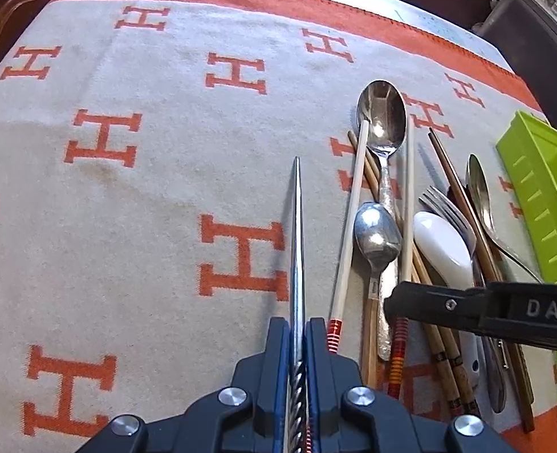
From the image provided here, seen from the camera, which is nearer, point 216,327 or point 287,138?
point 216,327

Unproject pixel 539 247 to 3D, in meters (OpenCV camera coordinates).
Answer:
(0.227, 0.018, 0.245)

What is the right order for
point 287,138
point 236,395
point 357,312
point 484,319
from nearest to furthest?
point 236,395 → point 484,319 → point 357,312 → point 287,138

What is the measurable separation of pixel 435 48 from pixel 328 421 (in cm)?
44.6

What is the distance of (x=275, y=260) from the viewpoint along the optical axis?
0.609 feet

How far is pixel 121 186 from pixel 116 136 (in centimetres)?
3.8

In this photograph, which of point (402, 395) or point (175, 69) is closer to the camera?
point (402, 395)

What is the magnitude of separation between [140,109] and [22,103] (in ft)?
0.309

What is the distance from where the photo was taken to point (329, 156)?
231mm

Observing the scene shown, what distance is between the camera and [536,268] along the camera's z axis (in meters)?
0.241

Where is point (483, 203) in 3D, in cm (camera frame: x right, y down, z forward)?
(15.8, -1.9, 23.9)

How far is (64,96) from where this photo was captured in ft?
0.655

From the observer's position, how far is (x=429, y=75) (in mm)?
331

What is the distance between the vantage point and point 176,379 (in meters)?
0.145

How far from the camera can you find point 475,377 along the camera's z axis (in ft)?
0.578

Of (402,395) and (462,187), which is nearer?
(402,395)

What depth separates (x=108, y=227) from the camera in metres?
0.169

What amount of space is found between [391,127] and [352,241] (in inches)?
3.99

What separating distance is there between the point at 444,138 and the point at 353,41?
0.137m

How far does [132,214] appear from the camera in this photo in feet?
0.578

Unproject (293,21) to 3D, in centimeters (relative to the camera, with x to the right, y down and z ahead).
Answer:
(1.3, -20.3, 30.7)

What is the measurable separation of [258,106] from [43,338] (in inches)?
7.72

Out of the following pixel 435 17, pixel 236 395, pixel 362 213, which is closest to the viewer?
pixel 236 395
